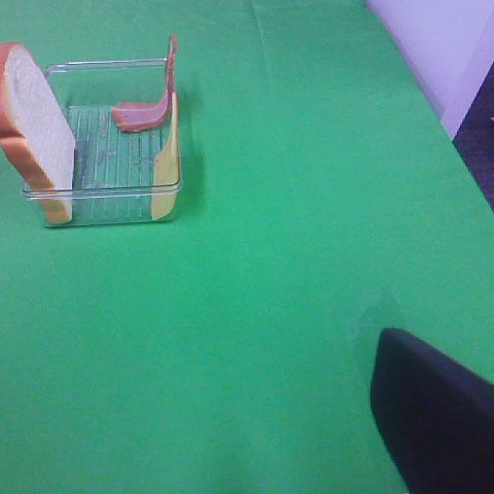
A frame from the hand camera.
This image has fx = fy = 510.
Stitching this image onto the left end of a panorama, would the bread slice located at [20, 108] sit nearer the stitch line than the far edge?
No.
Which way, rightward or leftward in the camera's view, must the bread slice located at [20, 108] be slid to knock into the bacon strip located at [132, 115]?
Rightward.
